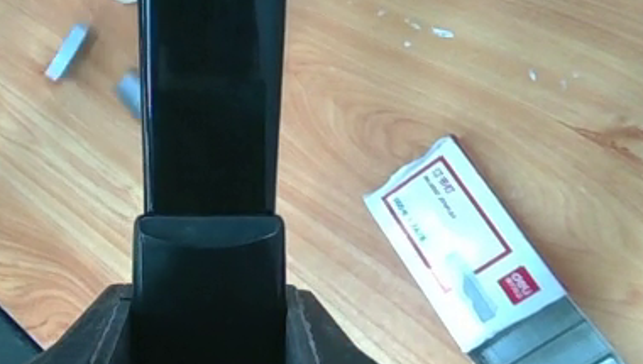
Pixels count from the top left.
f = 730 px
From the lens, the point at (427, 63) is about 29.2 cm away.
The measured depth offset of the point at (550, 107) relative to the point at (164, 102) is 14.4 cm.
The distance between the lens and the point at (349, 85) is 30.2 cm.
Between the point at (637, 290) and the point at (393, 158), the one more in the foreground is the point at (637, 290).
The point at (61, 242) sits 34.3 cm from the camera.
